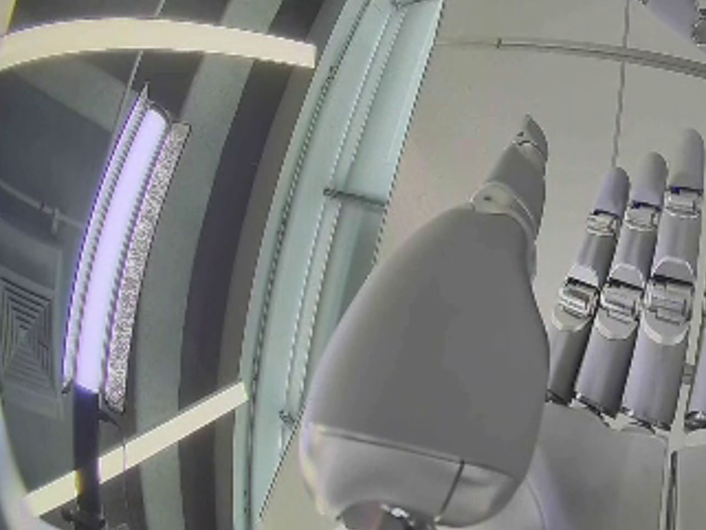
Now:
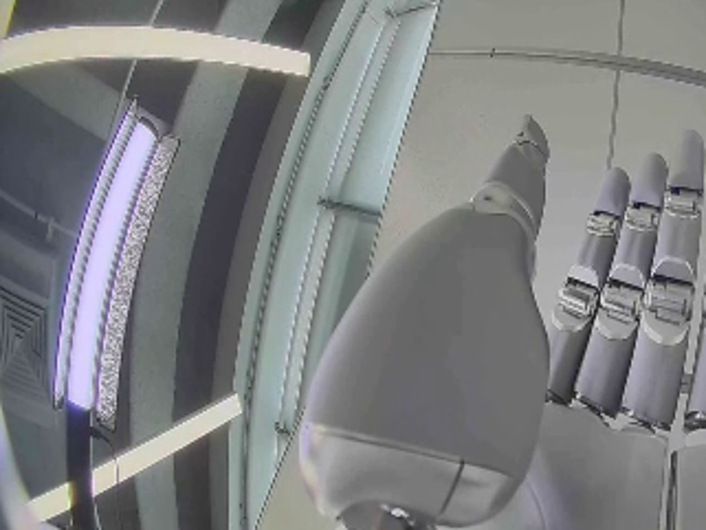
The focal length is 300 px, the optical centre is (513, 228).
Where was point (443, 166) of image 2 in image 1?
[448, 155]
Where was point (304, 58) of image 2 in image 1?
[309, 49]
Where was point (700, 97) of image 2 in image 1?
[705, 90]
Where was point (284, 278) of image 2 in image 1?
[290, 267]
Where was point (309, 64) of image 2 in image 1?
[314, 55]
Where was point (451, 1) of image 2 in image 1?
out of view
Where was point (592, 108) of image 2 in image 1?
[598, 99]
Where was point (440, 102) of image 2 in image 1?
[446, 92]
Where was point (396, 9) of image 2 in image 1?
[401, 0]
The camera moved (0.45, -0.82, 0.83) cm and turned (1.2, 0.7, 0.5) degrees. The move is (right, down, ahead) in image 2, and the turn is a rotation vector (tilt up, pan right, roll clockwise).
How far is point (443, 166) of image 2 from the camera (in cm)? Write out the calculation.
Same point in image 1: (448, 155)
Lens distortion: too large to triangulate
Depth by eye ≈ 124.1 cm
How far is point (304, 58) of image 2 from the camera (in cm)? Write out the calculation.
Same point in image 1: (309, 49)
Lens distortion: too large to triangulate
Depth by eye ≈ 130.0 cm
